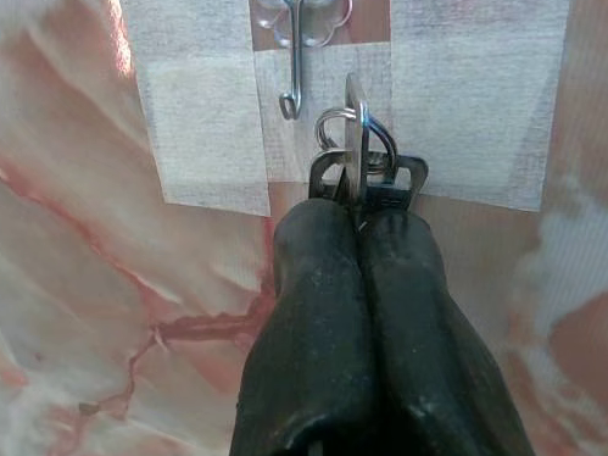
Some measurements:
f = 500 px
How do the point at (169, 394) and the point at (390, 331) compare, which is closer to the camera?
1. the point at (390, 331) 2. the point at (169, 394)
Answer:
1
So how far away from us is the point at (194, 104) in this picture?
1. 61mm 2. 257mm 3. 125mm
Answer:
3
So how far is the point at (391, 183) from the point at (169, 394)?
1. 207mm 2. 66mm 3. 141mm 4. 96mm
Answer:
3
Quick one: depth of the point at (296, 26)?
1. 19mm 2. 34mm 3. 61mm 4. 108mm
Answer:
4
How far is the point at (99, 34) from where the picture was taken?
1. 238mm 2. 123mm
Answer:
2
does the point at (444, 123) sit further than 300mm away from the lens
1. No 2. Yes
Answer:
1
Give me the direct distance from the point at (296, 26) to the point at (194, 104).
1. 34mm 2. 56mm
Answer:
1
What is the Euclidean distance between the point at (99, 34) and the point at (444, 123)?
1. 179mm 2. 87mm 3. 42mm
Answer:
2
